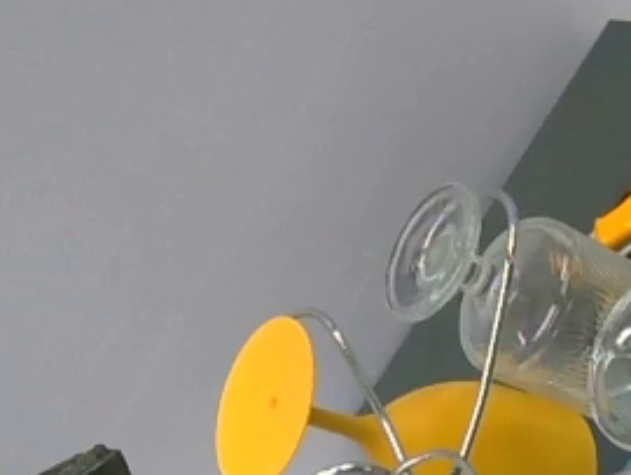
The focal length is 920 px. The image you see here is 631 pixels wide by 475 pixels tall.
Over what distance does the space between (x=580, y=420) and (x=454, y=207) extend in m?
0.16

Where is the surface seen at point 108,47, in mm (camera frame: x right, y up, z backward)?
(-142, 129, -682)

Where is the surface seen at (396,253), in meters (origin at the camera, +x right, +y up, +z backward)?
(0.032, -0.007, -0.366)

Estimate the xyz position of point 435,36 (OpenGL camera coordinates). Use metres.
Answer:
(0.103, 0.168, -0.797)

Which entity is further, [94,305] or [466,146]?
[466,146]

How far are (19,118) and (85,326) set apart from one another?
0.15 m

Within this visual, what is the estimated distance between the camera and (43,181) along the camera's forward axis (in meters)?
0.68

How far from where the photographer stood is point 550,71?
2.810ft

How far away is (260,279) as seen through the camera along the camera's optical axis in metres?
0.77

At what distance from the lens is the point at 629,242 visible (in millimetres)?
660

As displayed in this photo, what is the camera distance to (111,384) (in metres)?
0.72

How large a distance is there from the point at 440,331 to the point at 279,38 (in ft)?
0.90

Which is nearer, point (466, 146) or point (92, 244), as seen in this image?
point (92, 244)

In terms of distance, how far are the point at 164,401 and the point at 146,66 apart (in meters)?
0.26

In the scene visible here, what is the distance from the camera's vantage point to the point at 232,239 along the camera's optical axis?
74.9 cm

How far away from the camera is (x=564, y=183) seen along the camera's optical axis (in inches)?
30.23

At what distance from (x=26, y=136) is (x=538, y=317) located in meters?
0.44

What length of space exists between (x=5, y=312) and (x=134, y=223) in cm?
11.1

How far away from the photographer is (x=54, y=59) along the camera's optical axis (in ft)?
2.19

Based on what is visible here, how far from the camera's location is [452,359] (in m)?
0.76
